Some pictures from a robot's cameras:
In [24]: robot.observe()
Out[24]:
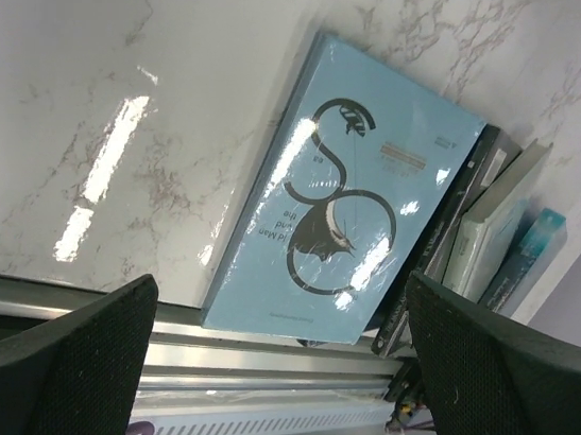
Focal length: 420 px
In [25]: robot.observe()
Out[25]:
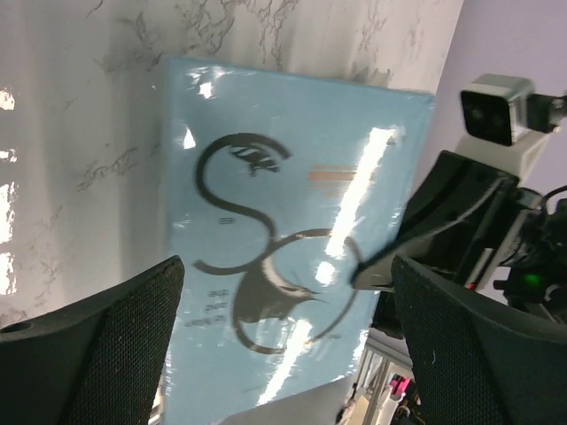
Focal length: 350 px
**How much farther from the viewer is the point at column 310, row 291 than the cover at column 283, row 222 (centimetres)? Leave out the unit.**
3.0

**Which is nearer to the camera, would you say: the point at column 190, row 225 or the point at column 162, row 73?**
point at column 190, row 225

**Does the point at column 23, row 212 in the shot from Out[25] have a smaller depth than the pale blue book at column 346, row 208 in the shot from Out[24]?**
yes

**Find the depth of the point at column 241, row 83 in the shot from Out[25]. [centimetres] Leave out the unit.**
15.1

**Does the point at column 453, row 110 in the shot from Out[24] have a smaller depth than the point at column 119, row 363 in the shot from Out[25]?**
no

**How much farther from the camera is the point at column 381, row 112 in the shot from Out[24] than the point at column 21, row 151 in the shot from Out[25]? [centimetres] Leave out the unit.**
11.5

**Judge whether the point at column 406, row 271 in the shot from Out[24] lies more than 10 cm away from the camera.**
yes

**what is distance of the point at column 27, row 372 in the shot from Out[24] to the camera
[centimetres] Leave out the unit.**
7.2

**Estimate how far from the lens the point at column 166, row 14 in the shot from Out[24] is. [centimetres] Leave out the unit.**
20.4

